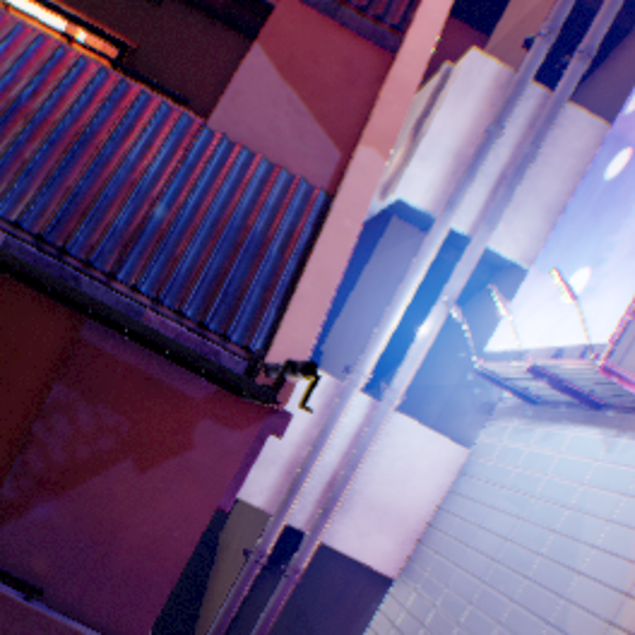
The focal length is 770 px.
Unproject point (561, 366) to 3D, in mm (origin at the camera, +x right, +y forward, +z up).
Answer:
(2347, 8460, -577)

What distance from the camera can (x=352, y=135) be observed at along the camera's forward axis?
21.8 feet

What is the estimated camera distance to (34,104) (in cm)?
537

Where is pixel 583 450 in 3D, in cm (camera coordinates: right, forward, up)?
(271, 879, -149)

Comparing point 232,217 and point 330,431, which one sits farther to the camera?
point 330,431

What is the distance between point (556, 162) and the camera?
11.8 meters

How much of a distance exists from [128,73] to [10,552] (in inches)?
144

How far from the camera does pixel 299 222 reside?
19.1ft

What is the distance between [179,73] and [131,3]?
0.80 m

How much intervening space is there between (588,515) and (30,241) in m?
5.99

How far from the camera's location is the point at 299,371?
3711mm

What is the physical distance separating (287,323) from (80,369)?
1.37 meters

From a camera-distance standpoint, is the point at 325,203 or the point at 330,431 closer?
the point at 325,203

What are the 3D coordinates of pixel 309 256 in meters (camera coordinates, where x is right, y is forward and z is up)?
(-0.10, 5.66, 0.39)

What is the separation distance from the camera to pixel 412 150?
38.5 ft

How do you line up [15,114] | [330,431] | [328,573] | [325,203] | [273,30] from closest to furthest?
[15,114] → [325,203] → [273,30] → [330,431] → [328,573]

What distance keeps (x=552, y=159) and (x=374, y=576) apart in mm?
6251

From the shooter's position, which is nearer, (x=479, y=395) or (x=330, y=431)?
(x=330, y=431)

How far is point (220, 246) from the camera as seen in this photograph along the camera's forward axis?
537cm

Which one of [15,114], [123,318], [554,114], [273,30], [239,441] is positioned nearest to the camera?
[123,318]

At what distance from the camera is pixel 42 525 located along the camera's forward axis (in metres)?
4.60

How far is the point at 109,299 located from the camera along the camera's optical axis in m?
4.81

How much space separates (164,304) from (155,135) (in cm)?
144
